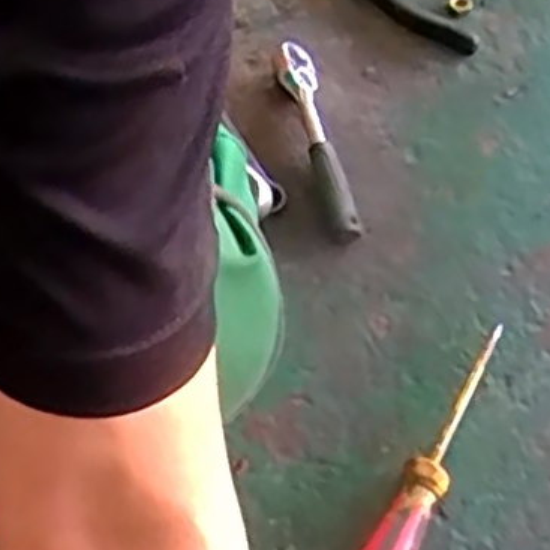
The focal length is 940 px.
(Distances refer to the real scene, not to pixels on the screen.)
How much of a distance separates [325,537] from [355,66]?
1.288 ft

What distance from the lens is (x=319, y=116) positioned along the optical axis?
74.4 centimetres

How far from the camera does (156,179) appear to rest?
25.3 centimetres

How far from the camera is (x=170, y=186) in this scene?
25.6 cm

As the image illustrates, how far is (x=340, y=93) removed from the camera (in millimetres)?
777

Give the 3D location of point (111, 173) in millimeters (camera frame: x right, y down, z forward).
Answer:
(-42, -27, 244)

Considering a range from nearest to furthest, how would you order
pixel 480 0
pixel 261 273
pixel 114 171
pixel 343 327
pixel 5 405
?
pixel 114 171 < pixel 5 405 < pixel 261 273 < pixel 343 327 < pixel 480 0

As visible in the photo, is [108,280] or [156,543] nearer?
[108,280]

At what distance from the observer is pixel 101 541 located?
290 millimetres

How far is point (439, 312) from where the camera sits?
674 mm

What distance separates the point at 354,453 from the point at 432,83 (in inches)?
12.87

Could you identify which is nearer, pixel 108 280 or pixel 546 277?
pixel 108 280

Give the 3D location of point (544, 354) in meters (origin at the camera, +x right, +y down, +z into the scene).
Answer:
(0.186, 0.055, 0.653)

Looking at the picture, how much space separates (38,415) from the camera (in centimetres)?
26.9

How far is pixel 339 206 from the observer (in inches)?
27.67

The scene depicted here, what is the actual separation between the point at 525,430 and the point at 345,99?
30.9cm

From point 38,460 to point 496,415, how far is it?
1.370 ft

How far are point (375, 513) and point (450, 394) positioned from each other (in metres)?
0.10

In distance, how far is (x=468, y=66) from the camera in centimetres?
78.5

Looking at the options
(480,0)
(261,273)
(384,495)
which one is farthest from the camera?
(480,0)

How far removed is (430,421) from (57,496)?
15.34 inches

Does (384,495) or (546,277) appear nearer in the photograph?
(384,495)

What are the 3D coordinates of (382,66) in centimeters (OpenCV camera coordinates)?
(9.0, -17.4, 77.7)
